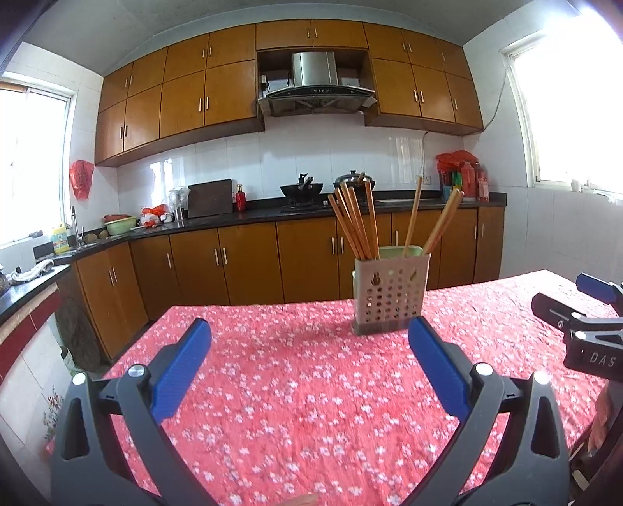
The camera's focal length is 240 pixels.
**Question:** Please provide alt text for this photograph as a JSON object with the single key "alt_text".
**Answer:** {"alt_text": "A kitchen with brown cabinets and a floral-covered table, seen between black and blue gripper jaws."}

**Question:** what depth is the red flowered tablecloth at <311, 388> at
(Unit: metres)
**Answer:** 0.30 metres.

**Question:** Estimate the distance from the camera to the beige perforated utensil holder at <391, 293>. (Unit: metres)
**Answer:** 0.40 metres.

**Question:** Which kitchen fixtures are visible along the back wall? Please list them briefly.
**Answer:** Cabinets, a range hood, a countertop and a stove

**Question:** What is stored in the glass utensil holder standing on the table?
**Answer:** The holder is not glass; it appears to be perforated plastic and holds wooden sticks.

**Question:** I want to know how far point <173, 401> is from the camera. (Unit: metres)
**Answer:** 0.06 metres.

